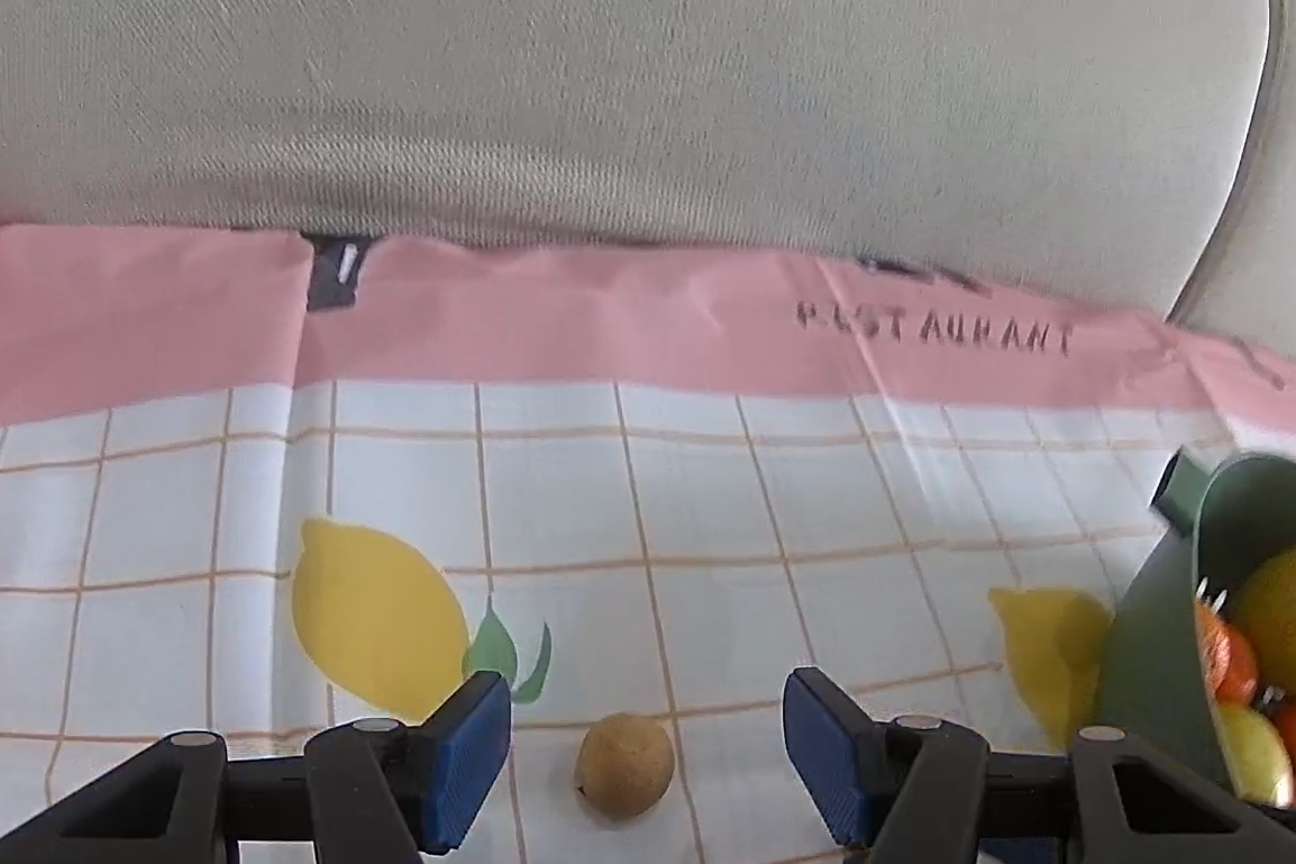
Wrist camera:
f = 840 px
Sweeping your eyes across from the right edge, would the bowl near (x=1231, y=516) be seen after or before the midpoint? before
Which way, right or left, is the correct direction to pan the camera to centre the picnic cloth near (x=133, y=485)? left
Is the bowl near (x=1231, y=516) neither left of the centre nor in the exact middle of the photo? yes
